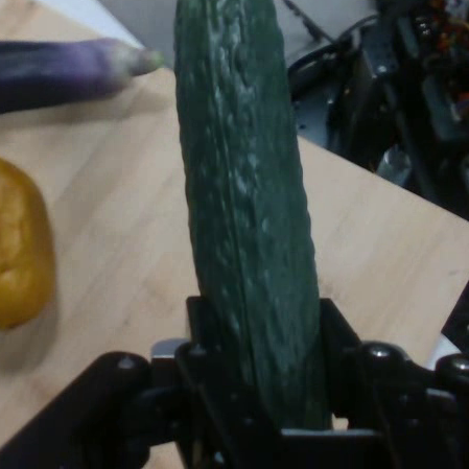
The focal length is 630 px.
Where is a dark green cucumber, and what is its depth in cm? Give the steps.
Location: (250, 220)
Opposite edges: (189, 207), (304, 191)
Span in the image = √((304 - 189)² + (207 - 191)²) = 116 px
Actual span ≈ 3.0 cm
Depth = focal length × actual span / span in the image = 630 × 3.0 / 116 = 16.3 cm
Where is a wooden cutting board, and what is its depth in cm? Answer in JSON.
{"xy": [398, 259], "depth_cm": 33.3}
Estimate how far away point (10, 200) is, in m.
0.31
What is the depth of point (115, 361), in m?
0.14
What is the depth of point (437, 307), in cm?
32.3
